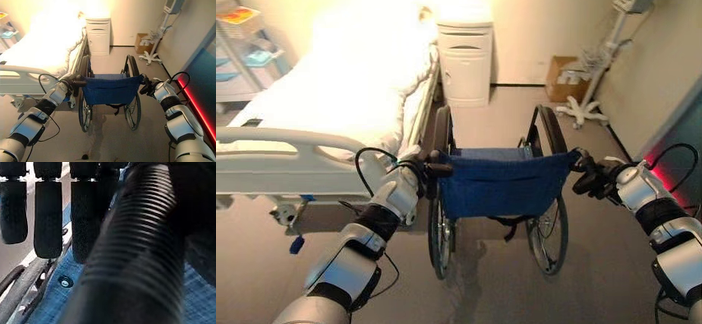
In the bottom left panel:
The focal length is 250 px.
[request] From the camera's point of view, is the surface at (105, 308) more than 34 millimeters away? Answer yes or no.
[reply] yes
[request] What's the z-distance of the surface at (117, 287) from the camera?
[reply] 5.3 centimeters
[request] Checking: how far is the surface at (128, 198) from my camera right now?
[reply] 6.9 centimeters
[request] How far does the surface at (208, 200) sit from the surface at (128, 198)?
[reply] 2.0 centimeters
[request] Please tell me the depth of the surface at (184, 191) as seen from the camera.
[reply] 6.2 centimeters
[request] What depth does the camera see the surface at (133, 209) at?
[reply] 6.6 centimeters
